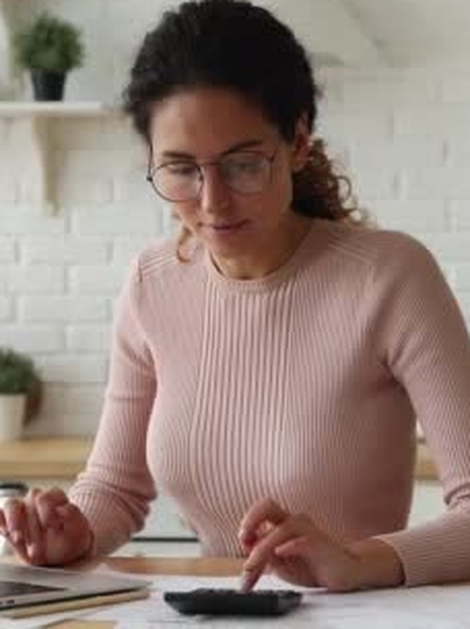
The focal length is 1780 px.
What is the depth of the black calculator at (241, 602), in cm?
178.5
